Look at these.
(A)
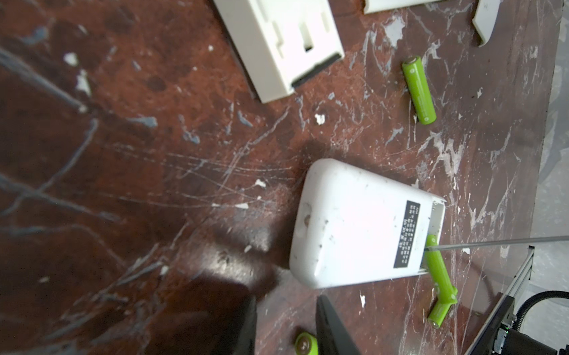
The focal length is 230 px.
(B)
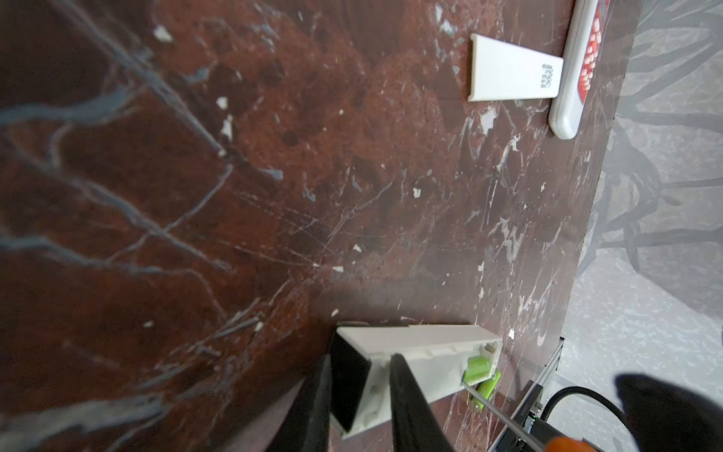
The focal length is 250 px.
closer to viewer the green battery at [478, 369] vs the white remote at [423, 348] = the white remote
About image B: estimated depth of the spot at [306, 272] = 9.0 centimeters
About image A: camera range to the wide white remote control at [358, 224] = 10.2 centimeters
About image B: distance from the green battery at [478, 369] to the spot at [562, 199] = 29.1 centimeters
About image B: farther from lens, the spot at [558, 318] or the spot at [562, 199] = the spot at [558, 318]
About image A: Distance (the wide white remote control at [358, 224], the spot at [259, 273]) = 4.8 centimeters
